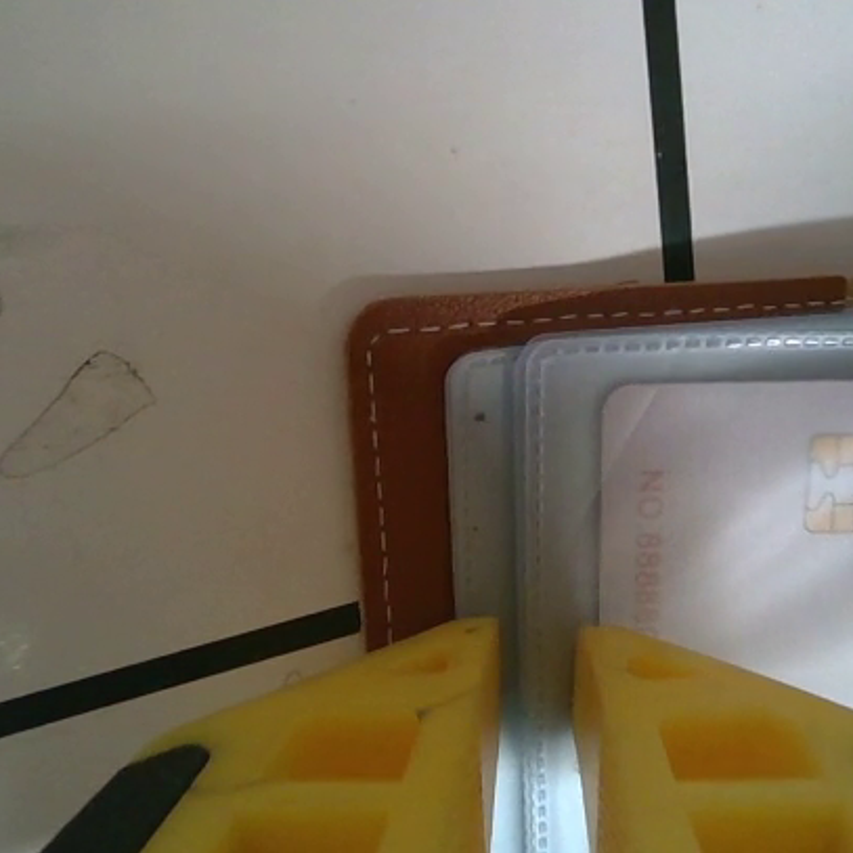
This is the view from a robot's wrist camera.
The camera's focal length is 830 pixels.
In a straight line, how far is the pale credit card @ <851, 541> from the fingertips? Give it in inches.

~1.5 in

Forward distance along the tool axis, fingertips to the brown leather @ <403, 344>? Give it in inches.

~0.3 in

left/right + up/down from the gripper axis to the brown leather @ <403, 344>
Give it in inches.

left 0.6 in; up 1.4 in

